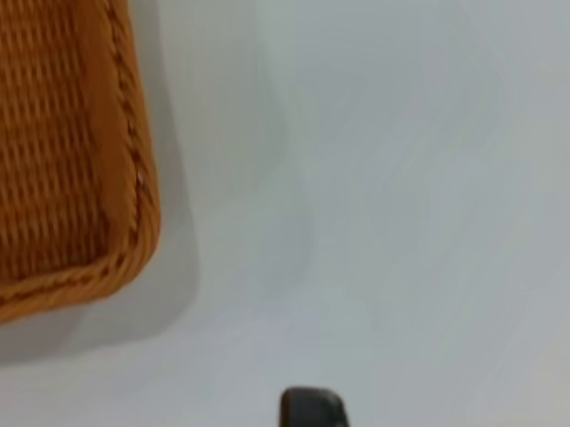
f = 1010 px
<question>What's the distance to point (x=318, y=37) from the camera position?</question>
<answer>About 548 millimeters from the camera.</answer>
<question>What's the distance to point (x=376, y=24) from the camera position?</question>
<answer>About 549 millimeters from the camera.</answer>
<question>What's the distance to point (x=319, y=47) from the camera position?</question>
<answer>About 546 millimeters from the camera.</answer>
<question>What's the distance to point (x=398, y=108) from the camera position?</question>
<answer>About 533 millimeters from the camera.</answer>
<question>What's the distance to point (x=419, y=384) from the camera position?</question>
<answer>About 487 millimeters from the camera.</answer>
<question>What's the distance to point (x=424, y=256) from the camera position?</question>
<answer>About 506 millimeters from the camera.</answer>
